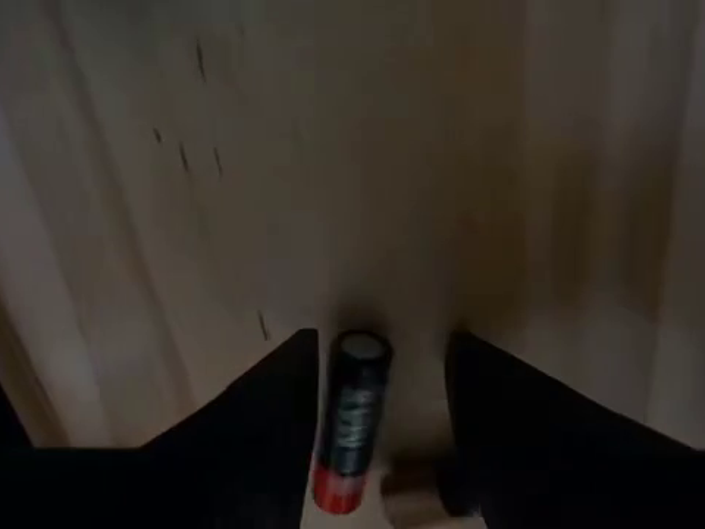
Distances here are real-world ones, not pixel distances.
straight-line distance the spot at pixel (x=21, y=279) to the spot at pixel (x=229, y=224): 2.4in
the dark battery at (x=354, y=418) distance from lens: 4.0in
the spot at pixel (x=229, y=224) z-depth: 3.8in
the spot at pixel (x=153, y=36)/the spot at pixel (x=21, y=279) farther from lens: the spot at pixel (x=21, y=279)
closer to camera (the spot at pixel (x=598, y=156) vs the spot at pixel (x=144, y=398)): the spot at pixel (x=598, y=156)
the spot at pixel (x=401, y=300) depth value: 3.8in
the spot at pixel (x=532, y=155) camera distance: 3.2in
